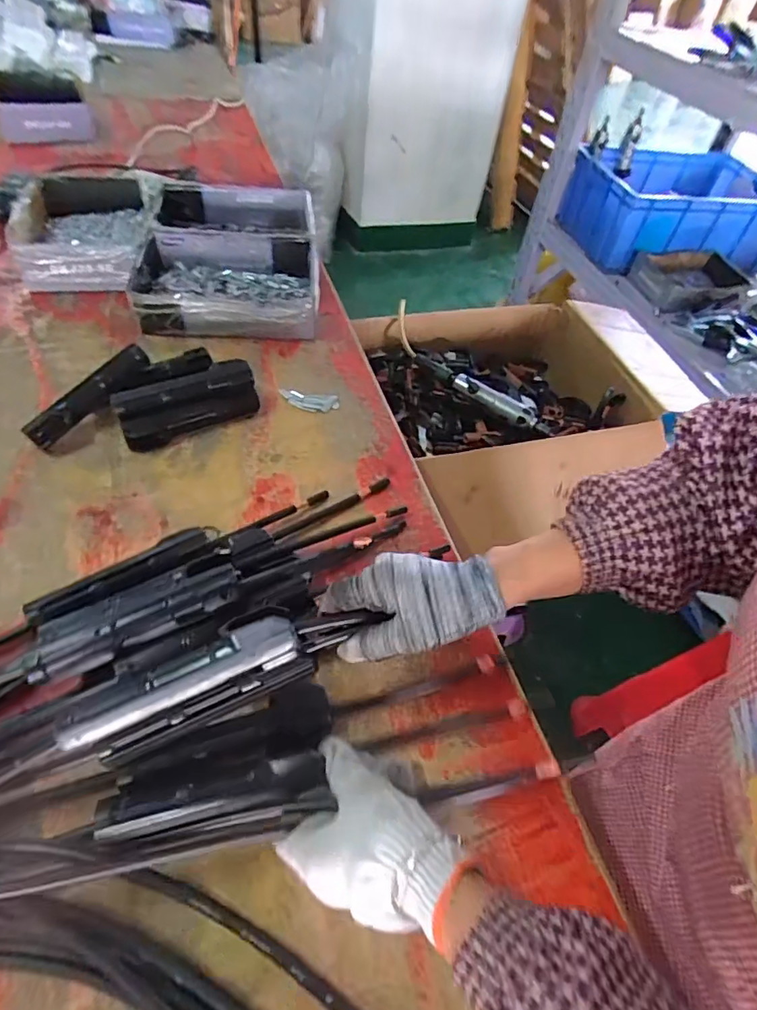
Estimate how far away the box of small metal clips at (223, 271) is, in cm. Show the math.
Opposite edges: (128, 279), (319, 279)
Real size ~ 29.8 cm
Apparent size = 319 - 128 = 191 px
Focal length ~ 530 px
Distance from the camera = focal length * real size / apparent size = 530 * 29.8 / 191 = 82.7 cm
